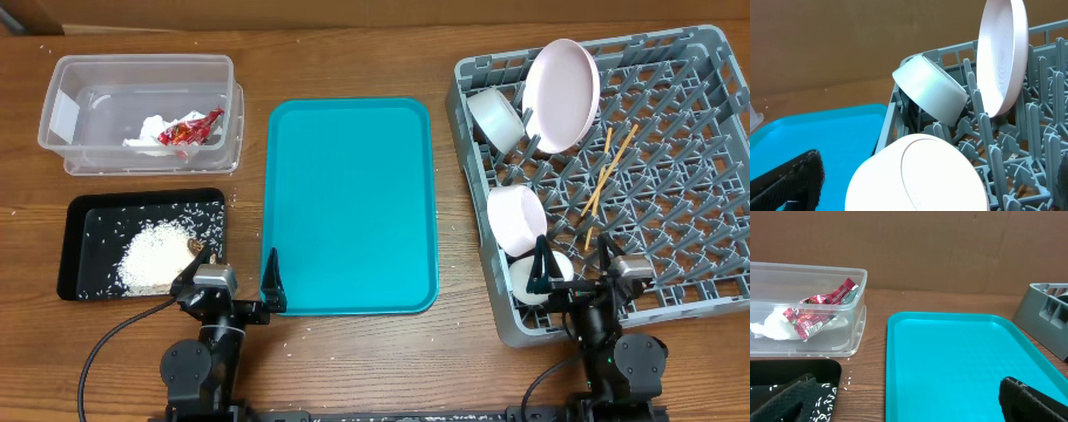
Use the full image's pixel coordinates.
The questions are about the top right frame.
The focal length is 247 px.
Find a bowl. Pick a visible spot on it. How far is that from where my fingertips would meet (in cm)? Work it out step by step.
Where the fingertips would meet: at (939, 163), depth ~ 9.5 cm
Bowl: at (919, 177), depth ~ 18.1 cm
Forward = object depth - fingertip depth = 18.1 - 9.5 = 8.6 cm
Right of the fingertips ~ -1.5 cm
Down from the fingertips ~ 4.2 cm
Straight-line distance = sqrt(forward**2 + right**2 + down**2) = sqrt(8.6**2 + (-1.5)**2 + 4.2**2) = 9.7 cm
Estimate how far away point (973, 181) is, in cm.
20.7
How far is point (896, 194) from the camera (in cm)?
16.2
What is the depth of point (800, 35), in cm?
64.5
